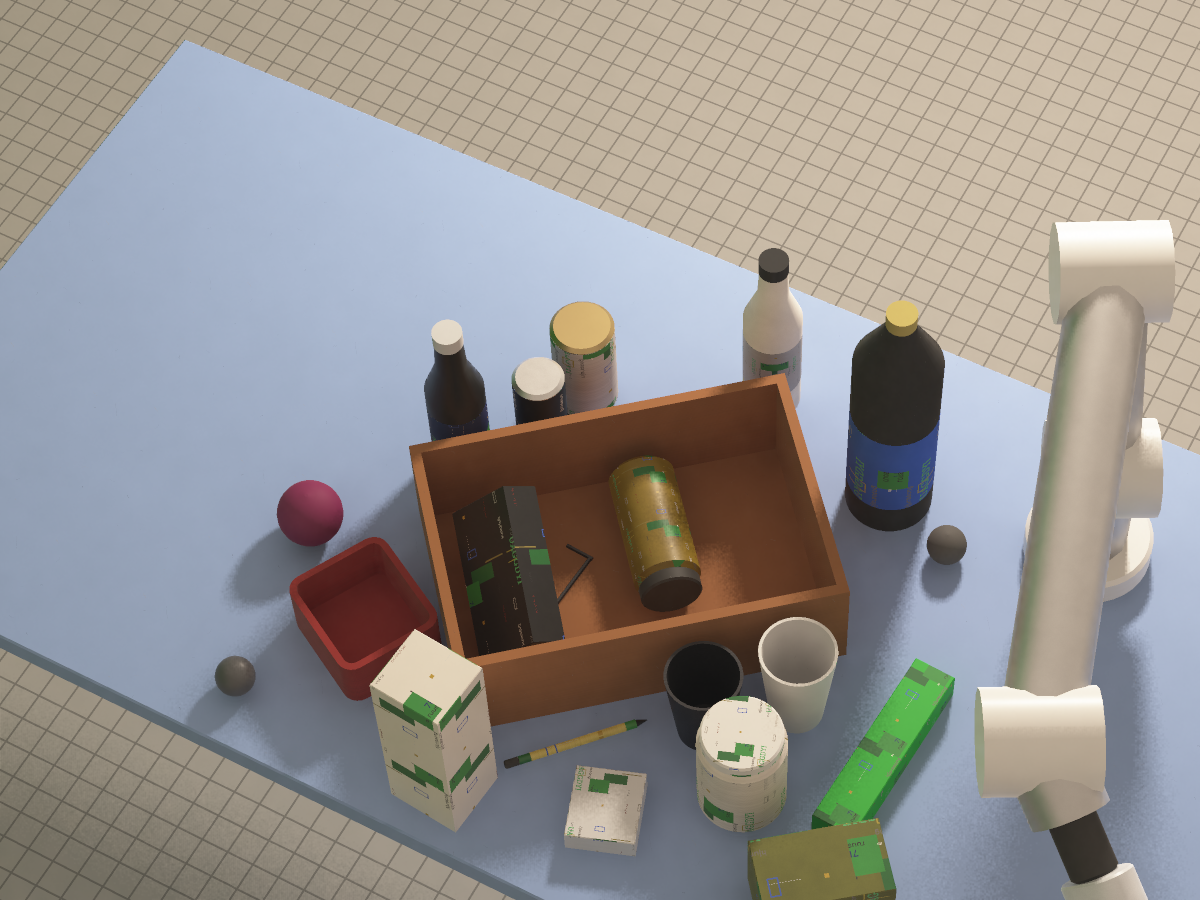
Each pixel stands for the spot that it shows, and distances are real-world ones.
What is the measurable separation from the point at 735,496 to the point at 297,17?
1635 millimetres

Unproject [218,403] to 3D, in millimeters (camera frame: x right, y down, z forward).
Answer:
(-398, -49, 3208)

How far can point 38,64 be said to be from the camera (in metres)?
4.456

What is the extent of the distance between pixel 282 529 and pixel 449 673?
37.4 centimetres

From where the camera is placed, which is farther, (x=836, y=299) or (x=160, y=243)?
(x=836, y=299)

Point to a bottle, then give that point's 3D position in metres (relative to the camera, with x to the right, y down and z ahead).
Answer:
(453, 387), at (-0.143, -0.061, 3.006)

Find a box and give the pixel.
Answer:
(605, 810)

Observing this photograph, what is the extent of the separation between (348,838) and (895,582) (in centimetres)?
97.7

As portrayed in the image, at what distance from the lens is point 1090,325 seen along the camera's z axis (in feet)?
9.168

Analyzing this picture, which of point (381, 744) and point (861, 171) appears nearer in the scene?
point (381, 744)

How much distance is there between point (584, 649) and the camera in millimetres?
2900

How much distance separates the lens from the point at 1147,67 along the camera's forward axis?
4376 mm

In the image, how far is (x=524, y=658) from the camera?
2.890m

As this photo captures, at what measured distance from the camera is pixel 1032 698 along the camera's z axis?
266.4 cm

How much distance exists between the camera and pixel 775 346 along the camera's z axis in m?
3.065

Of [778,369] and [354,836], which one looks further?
[354,836]

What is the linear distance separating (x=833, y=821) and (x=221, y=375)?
82.7 cm

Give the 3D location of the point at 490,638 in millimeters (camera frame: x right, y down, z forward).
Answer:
(-106, 183, 2982)

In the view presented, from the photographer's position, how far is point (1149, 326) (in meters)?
4.126
